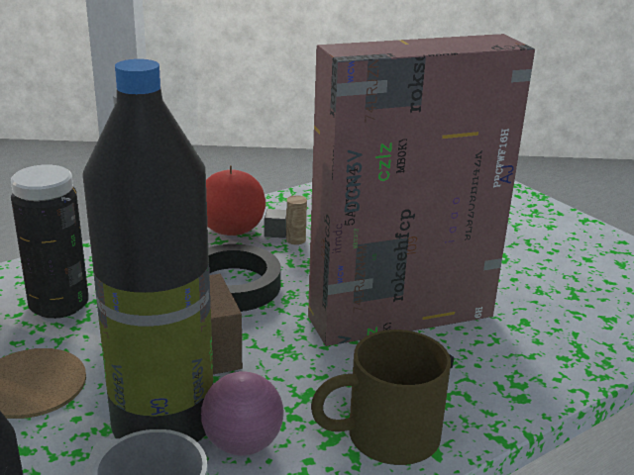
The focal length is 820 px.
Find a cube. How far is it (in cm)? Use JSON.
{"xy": [275, 223], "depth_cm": 99.6}
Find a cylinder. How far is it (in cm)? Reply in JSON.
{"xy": [296, 220], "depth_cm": 97.6}
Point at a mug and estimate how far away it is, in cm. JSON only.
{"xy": [390, 408], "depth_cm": 64.0}
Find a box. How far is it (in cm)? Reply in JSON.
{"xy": [412, 180], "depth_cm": 75.2}
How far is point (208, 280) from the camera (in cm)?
63.9
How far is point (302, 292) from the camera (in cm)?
89.6
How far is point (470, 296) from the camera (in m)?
0.84
